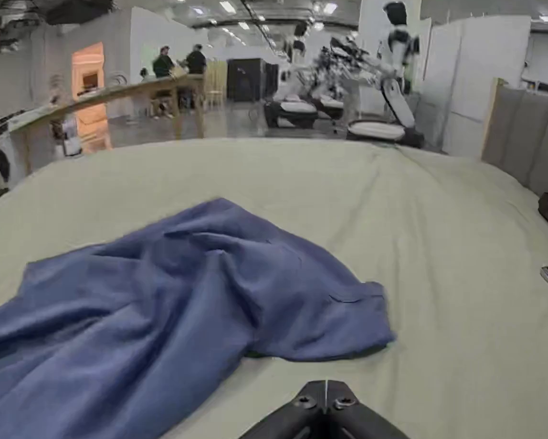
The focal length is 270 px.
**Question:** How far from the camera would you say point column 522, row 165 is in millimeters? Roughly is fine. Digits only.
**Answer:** 617

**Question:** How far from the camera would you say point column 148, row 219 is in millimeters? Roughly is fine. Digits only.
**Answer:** 423

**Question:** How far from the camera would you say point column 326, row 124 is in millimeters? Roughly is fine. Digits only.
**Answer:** 4017

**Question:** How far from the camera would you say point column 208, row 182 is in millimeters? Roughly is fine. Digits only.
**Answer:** 552

